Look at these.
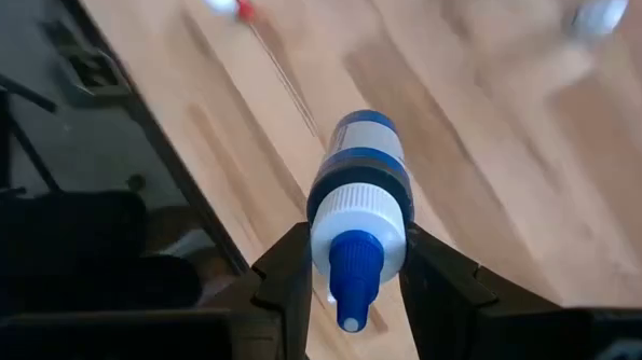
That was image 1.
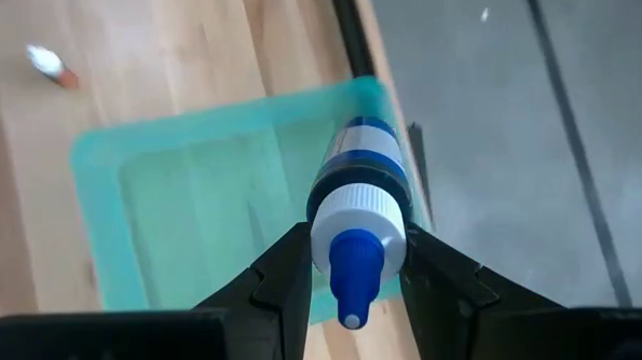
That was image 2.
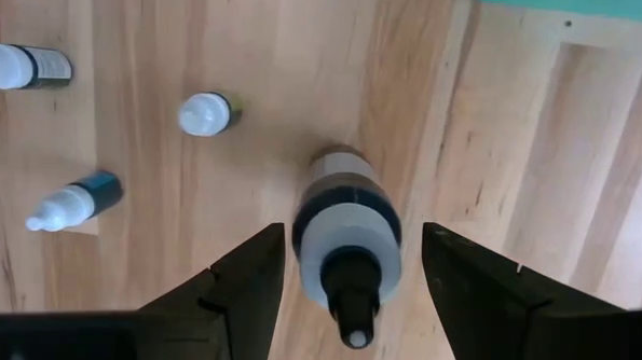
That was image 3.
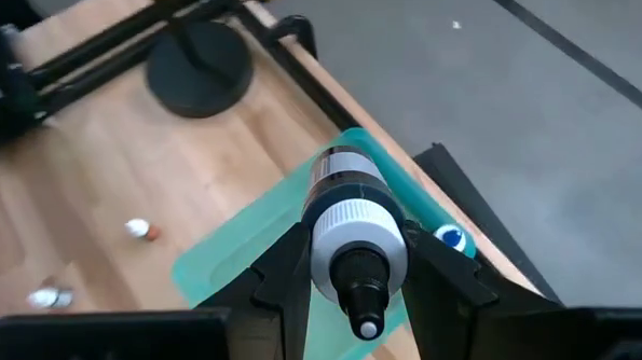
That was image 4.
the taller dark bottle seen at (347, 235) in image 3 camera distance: 0.09m
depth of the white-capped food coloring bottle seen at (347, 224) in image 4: 0.09m
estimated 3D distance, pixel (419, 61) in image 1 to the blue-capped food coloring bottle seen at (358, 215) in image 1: 0.19m
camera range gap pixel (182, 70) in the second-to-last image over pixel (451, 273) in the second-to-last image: 0.09m
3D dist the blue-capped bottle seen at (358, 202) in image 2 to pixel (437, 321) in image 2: 0.03m
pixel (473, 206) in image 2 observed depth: 1.33m
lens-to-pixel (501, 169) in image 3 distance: 0.18m
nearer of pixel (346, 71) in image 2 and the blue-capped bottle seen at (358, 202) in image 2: the blue-capped bottle seen at (358, 202) in image 2
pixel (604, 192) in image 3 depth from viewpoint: 0.18m
